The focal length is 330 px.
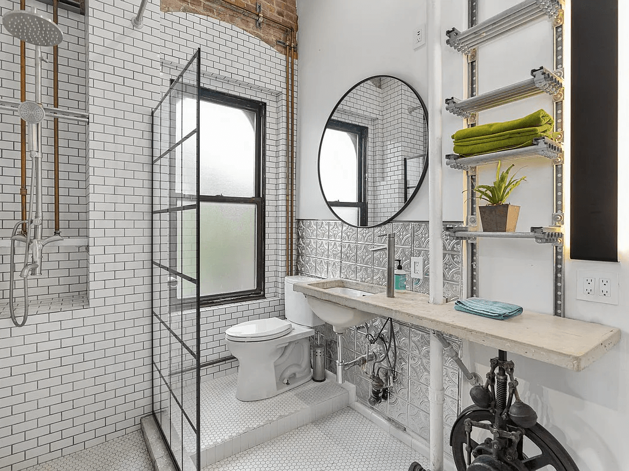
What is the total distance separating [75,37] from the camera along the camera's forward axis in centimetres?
213

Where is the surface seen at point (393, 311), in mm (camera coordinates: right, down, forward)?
(363, 353, 1566)

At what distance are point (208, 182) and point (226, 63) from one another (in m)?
0.96

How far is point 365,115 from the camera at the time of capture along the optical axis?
2.33 m

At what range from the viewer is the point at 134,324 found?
2.16 m

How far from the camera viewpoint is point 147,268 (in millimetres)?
2217

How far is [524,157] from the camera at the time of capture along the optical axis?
1.52m

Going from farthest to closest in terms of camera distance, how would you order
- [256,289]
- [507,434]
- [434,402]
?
[256,289], [434,402], [507,434]

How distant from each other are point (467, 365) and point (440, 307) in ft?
1.25

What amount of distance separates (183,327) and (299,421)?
1.09 m

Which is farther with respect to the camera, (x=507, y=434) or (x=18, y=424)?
(x=18, y=424)

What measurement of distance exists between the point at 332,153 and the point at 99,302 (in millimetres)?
1892

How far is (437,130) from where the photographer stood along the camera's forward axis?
1.65 meters

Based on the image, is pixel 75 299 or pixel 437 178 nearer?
pixel 437 178

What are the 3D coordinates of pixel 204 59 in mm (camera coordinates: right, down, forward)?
(-843, -1353, 2533)

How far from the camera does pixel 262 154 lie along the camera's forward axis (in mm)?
2950

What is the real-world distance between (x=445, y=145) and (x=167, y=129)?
5.20 ft

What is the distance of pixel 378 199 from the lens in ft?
7.40

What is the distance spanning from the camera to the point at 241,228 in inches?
112

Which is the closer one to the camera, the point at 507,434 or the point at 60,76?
the point at 507,434

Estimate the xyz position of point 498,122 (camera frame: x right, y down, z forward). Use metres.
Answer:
(0.86, -0.53, 1.61)

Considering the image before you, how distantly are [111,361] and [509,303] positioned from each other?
2.28 metres

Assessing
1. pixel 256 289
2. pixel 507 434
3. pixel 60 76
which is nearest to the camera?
pixel 507 434
